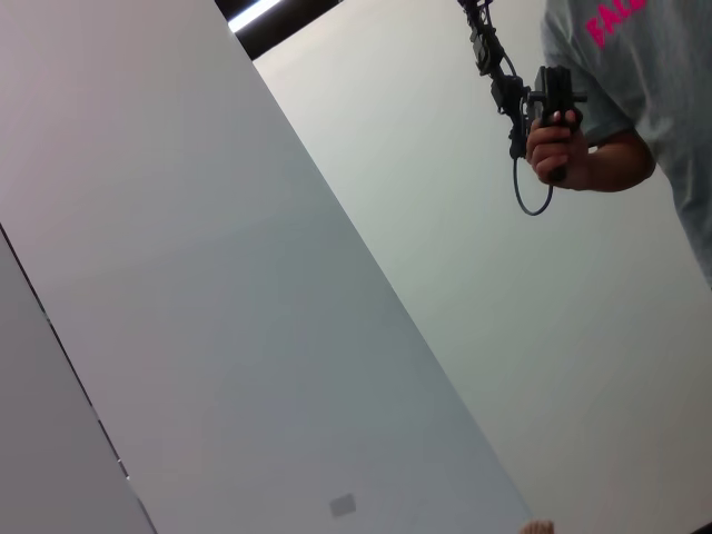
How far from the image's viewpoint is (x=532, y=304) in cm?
198.5

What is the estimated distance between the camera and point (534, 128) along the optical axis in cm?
107.8

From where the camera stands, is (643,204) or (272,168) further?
(643,204)

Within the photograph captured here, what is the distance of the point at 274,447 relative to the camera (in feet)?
3.00

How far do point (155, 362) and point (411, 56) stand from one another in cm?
161.9

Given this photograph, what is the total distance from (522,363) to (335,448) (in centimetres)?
116.1

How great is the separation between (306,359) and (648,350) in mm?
1288

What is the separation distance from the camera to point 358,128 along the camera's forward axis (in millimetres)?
2237

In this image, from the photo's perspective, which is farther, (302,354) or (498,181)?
(498,181)

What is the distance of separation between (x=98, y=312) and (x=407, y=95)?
152.3 cm

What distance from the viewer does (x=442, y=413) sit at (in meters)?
0.96

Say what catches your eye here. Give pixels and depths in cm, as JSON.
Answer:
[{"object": "black handle", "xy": [554, 111], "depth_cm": 106.3}]

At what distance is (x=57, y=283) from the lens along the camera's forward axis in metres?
0.93

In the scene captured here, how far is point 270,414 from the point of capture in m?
0.93

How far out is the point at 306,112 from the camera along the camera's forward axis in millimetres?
2303

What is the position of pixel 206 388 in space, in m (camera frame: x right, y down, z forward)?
(-0.193, 0.162, 0.924)

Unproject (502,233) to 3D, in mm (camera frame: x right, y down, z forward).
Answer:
(463, -112, 2047)
